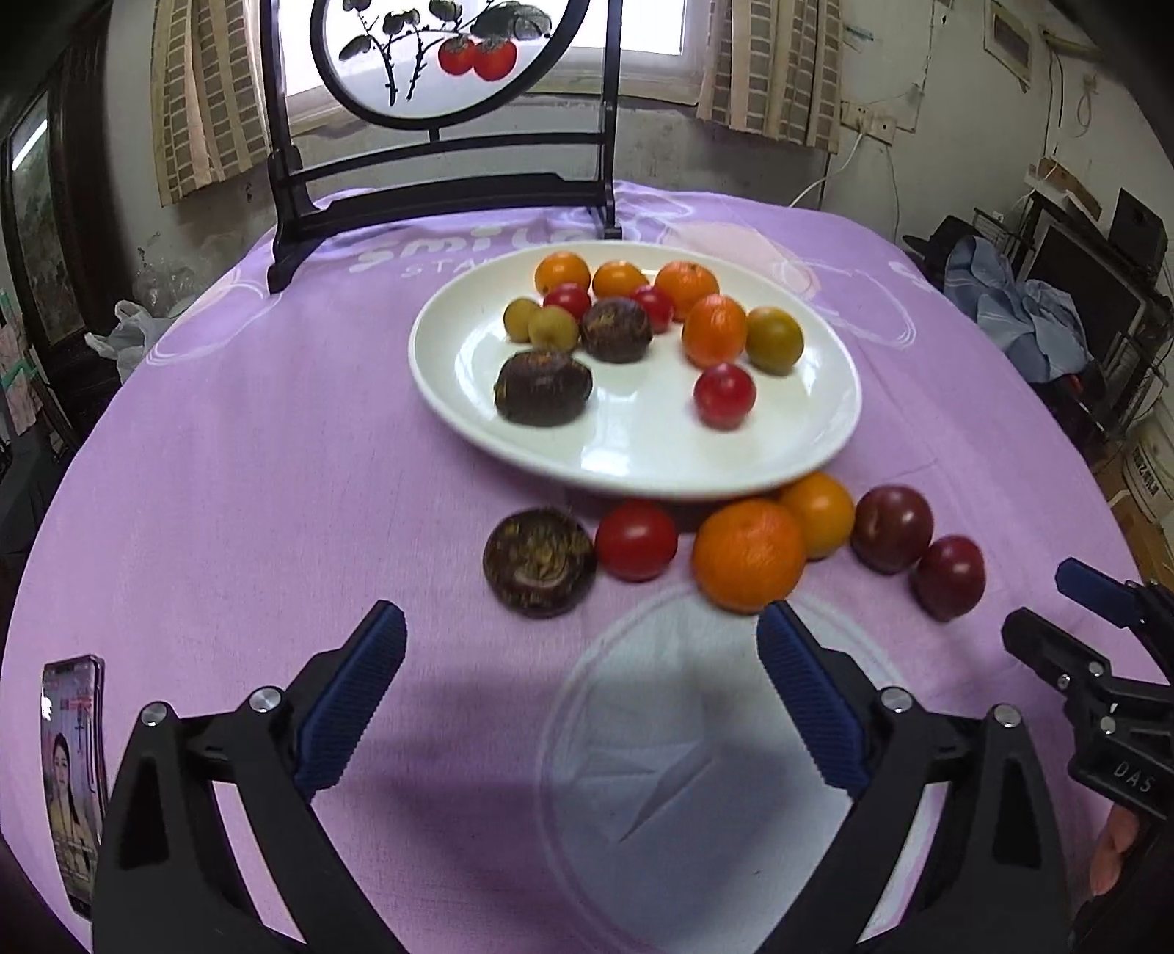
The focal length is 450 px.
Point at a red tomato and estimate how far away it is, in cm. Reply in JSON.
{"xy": [725, 395], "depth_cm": 20.6}
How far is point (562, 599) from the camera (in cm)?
15.6
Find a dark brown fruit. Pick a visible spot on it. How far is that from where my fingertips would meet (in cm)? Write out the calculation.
Where the fingertips would meet: pixel (579, 601), depth ≈ 13.1 cm
Dark brown fruit: pixel (544, 387), depth ≈ 20.4 cm
Forward = object depth − fingertip depth = 20.4 − 13.1 = 7.3 cm
Right of the fingertips ≈ -1.6 cm
Down from the fingertips ≈ -7.9 cm
Distance = √(forward² + right² + down²) = √(7.3² + (-1.6)² + (-7.9)²) = 10.9 cm
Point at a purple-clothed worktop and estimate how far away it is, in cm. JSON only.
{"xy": [257, 478], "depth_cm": 19.8}
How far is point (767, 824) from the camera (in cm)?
11.3
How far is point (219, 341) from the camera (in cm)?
27.9
